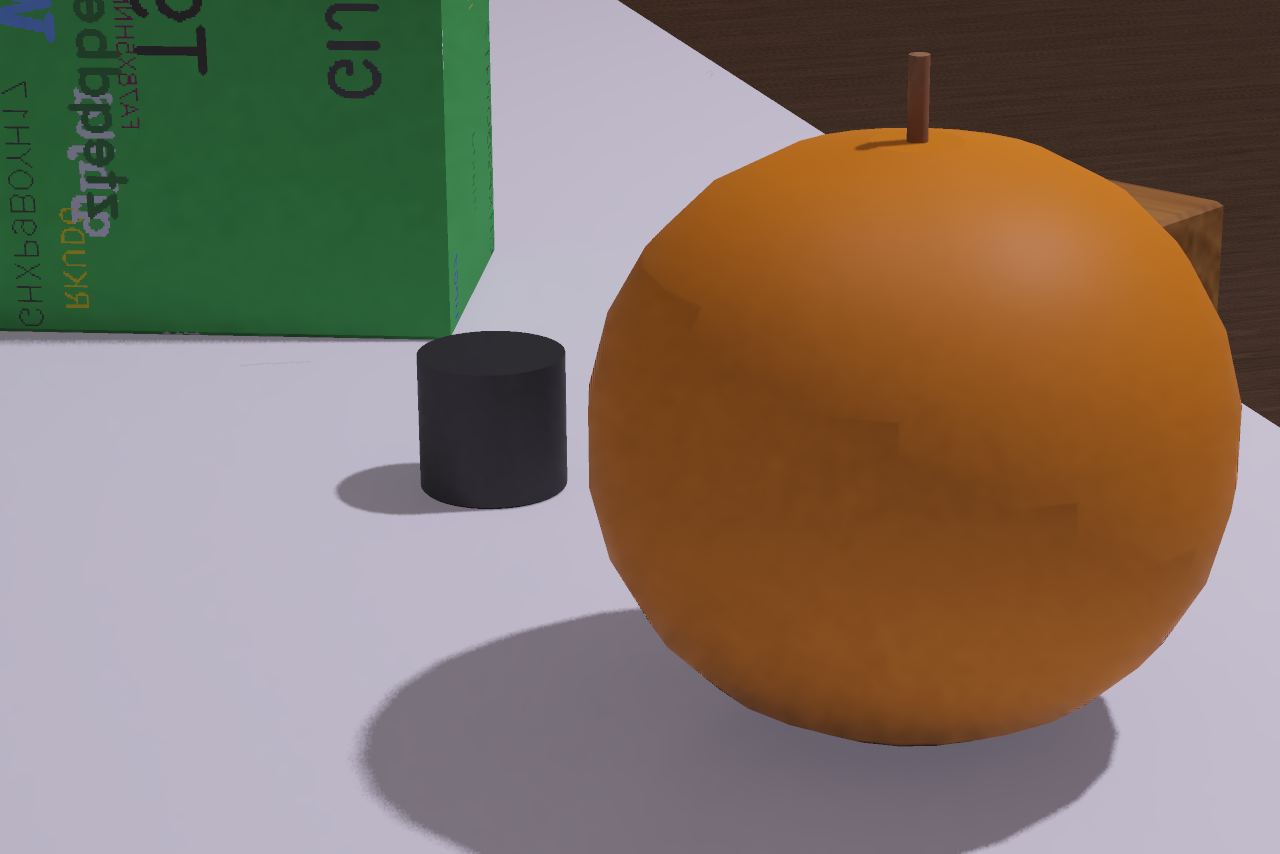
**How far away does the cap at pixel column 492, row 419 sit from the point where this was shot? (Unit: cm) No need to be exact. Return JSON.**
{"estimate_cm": 42}

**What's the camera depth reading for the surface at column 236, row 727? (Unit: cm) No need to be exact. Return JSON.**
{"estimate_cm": 36}

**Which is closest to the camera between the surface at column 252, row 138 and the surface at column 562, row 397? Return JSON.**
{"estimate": "surface at column 562, row 397"}

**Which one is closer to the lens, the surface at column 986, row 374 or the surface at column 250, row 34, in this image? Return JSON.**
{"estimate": "surface at column 986, row 374"}

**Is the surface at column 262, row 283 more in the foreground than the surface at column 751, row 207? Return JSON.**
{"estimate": false}

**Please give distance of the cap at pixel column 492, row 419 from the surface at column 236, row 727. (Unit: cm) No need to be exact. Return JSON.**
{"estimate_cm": 8}

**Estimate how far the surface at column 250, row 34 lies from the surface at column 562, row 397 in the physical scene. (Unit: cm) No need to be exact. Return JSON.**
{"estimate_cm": 10}

